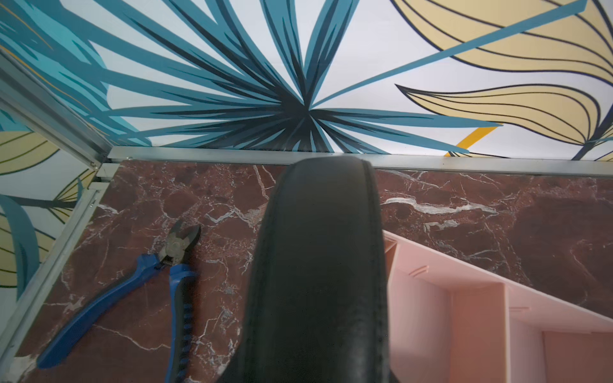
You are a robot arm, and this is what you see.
From the camera's point of view, which is nearer: point (149,311) or point (266,152)? Format: JSON
=> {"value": "point (149,311)"}
Point (359,152) from point (469,236), distance? Use inches. Format: JSON
=> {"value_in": 6.1}
Distance of point (405,138) from the lens? Use inches. Format: JSON
=> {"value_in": 10.7}
Distance of point (359,152) from the lens? Use inches. Format: JSON
=> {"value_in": 11.8}
Can you measure point (405,138) to point (266,152)? Use inches. Format: JSON
=> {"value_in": 7.3}
Range to point (469,236)? Use inches. Format: JSON
=> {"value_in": 8.8}
Guess how far point (532,221) is from the lens. Use inches. Format: JSON
=> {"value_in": 9.0}
Along the viewing direction, how far away is point (444,116)? Use inches. Format: JSON
=> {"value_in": 9.5}
